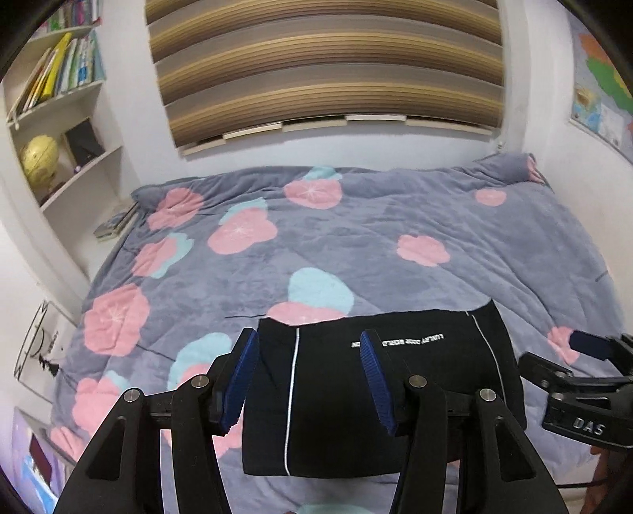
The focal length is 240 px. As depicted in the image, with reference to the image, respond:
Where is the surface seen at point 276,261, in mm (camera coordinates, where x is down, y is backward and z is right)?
(-21, -710, -110)

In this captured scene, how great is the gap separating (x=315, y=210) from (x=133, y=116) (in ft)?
3.470

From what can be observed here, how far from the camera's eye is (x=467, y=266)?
2.033 feet

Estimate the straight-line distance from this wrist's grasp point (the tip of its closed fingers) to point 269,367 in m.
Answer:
0.402

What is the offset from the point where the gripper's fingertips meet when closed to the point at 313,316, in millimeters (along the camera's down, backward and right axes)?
(78, -442, -2)

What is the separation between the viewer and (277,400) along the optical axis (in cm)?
42.7

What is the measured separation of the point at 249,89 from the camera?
727mm

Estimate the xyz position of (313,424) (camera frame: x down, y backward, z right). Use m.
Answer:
(0.292, -0.389, -0.001)

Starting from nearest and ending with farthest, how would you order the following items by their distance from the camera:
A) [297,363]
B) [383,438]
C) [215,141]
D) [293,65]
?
[383,438], [297,363], [293,65], [215,141]

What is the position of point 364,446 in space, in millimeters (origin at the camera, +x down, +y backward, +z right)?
(319, -344, 90)

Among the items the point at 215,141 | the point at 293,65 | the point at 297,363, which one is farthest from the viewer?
the point at 215,141

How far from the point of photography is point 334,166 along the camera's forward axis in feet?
3.375

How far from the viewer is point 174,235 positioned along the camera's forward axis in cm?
88.2

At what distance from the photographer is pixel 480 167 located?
0.842 m

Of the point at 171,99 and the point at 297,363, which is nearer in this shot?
the point at 297,363

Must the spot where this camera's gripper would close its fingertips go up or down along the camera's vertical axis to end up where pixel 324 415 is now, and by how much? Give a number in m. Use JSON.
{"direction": "down", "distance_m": 0.244}

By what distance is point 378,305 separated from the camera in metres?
0.577

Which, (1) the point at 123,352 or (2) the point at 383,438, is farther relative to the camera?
(1) the point at 123,352

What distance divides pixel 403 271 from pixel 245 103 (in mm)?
846

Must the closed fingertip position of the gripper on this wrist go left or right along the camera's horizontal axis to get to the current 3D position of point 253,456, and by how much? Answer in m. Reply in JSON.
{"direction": "left", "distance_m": 0.112}

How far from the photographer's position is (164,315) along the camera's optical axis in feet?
2.002

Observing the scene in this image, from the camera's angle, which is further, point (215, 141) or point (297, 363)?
point (215, 141)

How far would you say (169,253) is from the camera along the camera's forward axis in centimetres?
80.4

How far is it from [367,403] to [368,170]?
932mm

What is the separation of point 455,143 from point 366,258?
0.796 metres

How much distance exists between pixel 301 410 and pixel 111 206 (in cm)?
152.0

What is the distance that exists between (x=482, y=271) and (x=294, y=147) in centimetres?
87.6
